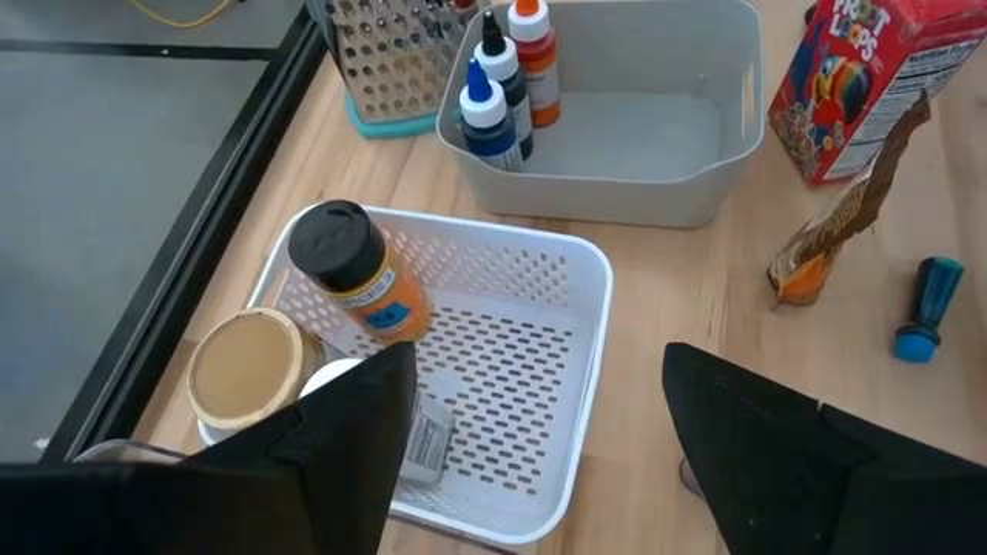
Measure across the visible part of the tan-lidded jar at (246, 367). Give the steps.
Physical size ≈ 5.9 cm
Edges: (189, 400), (308, 332)
Size in the image = √((308 − 189)² + (400 − 332)²) = 137 px
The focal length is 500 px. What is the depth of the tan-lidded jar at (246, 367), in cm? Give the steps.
Distance from the camera = focal length × physical size ÷ size in the image = 500 × 5.9 ÷ 137 = 21.5 cm
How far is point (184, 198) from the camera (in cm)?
167.1
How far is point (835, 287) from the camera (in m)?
0.31
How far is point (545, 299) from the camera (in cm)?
32.2
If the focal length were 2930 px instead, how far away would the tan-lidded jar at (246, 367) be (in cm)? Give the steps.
Distance from the camera = focal length × physical size ÷ size in the image = 2930 × 5.9 ÷ 137 = 126.2 cm
